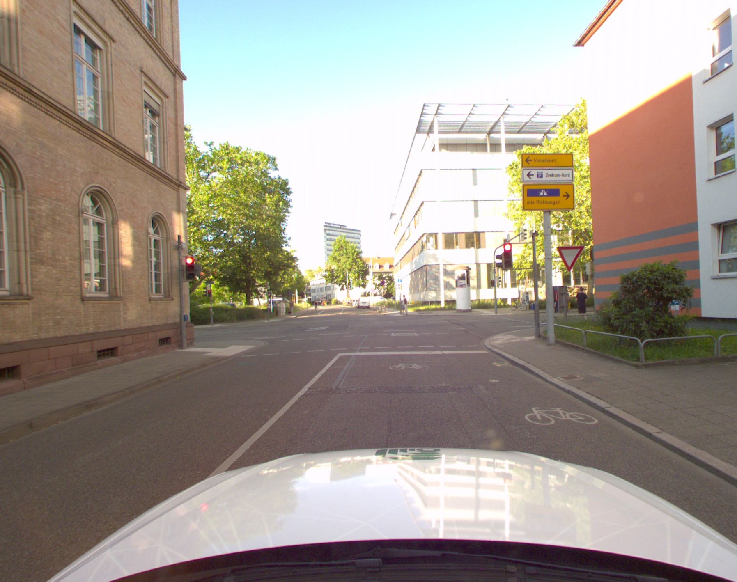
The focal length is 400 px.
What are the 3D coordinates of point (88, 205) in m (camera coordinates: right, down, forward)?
(-6.98, -2.12, 10.77)

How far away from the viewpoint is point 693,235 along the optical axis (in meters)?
11.1

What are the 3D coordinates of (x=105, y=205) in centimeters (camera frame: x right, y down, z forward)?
(-690, -222, 1131)

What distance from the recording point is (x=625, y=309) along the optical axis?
8980 millimetres

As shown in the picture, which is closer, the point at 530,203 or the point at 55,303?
the point at 55,303

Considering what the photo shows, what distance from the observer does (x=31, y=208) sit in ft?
28.5

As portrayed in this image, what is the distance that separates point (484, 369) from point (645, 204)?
978 cm

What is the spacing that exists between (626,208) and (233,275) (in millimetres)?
42846

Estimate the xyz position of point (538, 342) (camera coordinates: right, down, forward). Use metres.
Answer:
(5.17, 1.52, 11.58)

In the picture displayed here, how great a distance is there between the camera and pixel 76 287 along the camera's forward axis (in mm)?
9879

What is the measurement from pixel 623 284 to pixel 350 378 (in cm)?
660

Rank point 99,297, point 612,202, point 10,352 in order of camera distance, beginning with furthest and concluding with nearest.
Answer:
point 612,202, point 99,297, point 10,352

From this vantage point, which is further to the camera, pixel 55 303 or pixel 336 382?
pixel 55 303

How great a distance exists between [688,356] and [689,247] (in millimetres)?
6162

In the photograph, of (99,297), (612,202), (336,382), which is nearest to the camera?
(336,382)

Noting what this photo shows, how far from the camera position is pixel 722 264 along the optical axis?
1053 centimetres

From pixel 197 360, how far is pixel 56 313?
343cm

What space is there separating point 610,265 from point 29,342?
1789cm

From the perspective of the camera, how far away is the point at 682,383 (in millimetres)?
5722

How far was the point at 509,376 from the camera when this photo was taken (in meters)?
7.62

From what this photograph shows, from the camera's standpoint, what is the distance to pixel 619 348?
832 cm

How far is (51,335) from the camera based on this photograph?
9.02 metres
